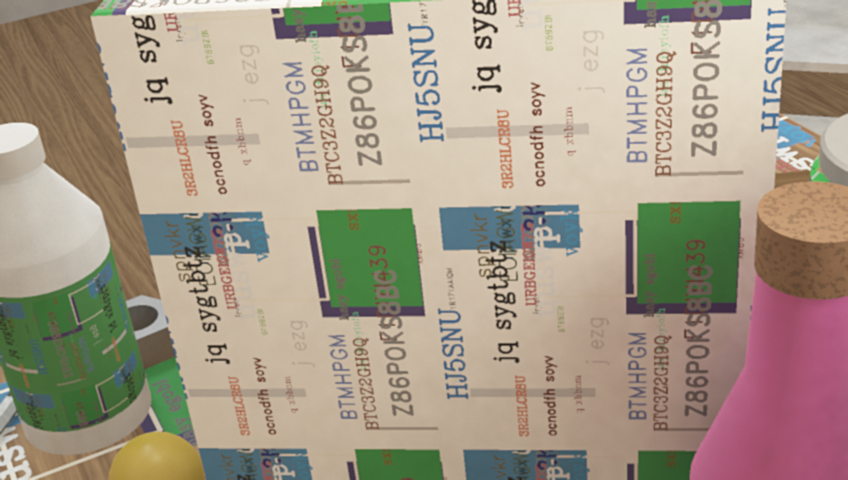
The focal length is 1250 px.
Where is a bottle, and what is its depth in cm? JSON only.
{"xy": [62, 309], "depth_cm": 57.8}
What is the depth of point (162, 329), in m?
0.669
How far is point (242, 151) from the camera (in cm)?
36.3
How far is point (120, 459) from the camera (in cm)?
55.5
